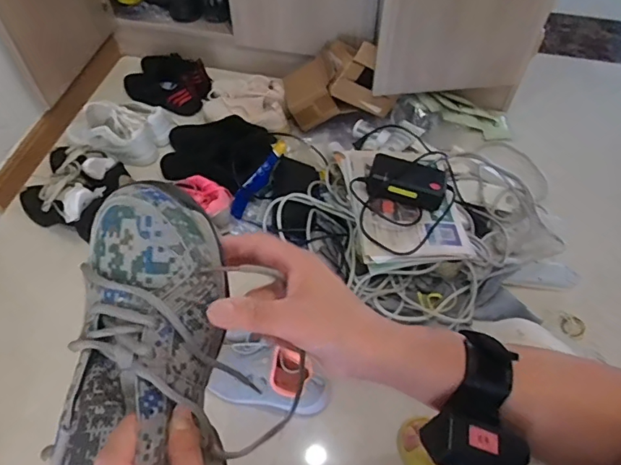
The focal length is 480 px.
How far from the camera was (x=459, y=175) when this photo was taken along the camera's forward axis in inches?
44.23

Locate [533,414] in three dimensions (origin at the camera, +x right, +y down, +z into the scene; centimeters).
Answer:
(15.7, 12.8, 34.0)

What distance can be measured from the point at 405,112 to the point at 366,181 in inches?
14.45

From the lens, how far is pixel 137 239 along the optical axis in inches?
11.70

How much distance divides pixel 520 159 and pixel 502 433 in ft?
3.548

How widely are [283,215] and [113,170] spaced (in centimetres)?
41.0

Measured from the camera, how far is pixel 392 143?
1.181m

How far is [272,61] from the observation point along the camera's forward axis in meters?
1.373

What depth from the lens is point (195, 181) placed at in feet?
3.562

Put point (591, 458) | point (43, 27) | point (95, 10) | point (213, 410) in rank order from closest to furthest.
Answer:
1. point (591, 458)
2. point (213, 410)
3. point (43, 27)
4. point (95, 10)

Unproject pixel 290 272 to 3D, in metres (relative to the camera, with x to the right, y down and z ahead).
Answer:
(-0.014, 0.028, 0.337)

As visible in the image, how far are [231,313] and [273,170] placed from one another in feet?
2.793

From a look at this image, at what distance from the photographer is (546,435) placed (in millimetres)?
342

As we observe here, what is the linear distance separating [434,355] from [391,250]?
0.581m

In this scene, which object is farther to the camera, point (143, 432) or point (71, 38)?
point (71, 38)

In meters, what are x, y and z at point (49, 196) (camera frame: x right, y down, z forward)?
(-0.563, -0.079, 1.043)

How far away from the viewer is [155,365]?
0.290 meters

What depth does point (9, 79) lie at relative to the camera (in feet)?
3.526

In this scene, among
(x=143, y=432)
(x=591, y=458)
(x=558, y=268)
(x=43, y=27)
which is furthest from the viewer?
(x=43, y=27)

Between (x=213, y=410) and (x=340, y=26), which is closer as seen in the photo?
(x=213, y=410)

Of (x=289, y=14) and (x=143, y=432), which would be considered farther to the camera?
(x=289, y=14)

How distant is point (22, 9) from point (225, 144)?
21.34 inches

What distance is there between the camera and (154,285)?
30.0 cm
